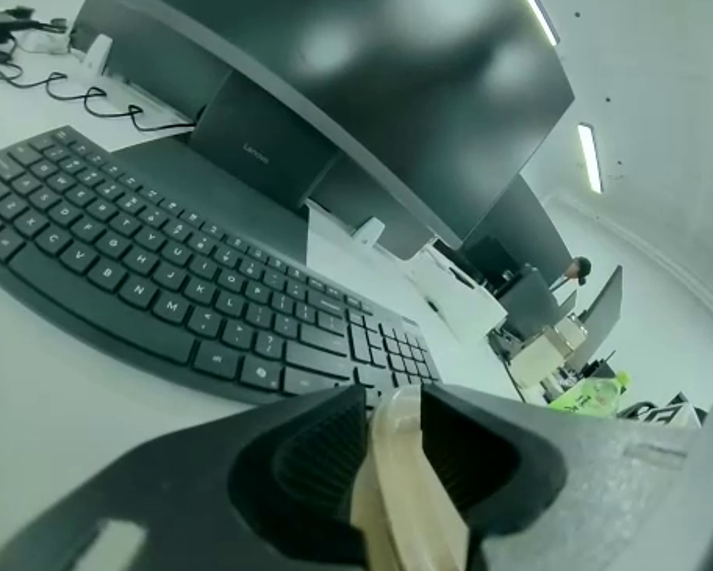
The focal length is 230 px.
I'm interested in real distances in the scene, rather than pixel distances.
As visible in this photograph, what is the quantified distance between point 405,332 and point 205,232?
0.21 meters

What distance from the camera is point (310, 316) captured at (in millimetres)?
174

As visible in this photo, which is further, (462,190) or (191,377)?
(462,190)

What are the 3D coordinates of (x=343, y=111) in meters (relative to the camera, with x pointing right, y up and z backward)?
(-0.016, 0.156, -0.182)

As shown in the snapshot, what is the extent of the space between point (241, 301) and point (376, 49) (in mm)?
236

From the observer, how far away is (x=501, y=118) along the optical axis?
20.7cm

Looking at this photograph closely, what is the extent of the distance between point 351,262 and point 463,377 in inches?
9.35

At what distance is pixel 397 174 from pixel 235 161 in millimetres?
197

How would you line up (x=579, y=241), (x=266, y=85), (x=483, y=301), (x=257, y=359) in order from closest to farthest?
(x=257, y=359) < (x=266, y=85) < (x=483, y=301) < (x=579, y=241)

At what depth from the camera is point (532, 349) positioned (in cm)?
46.1

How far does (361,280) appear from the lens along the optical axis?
0.32 meters

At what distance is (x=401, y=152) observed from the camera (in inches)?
8.41

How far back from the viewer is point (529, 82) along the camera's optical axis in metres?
0.18

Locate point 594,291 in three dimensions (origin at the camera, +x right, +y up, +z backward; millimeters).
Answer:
(3164, -149, -2239)

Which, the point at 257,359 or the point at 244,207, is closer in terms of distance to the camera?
the point at 257,359

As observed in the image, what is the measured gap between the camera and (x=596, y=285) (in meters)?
2.24

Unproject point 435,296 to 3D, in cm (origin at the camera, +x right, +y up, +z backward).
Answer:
(15.9, -2.4, -45.9)

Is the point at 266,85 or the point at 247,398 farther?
the point at 266,85

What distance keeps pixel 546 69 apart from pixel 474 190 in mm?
204

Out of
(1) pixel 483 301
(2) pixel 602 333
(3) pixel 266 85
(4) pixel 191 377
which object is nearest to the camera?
(4) pixel 191 377

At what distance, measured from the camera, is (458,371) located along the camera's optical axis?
31.9 centimetres

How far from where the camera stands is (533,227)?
72.9 centimetres

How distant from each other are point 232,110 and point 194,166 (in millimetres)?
78
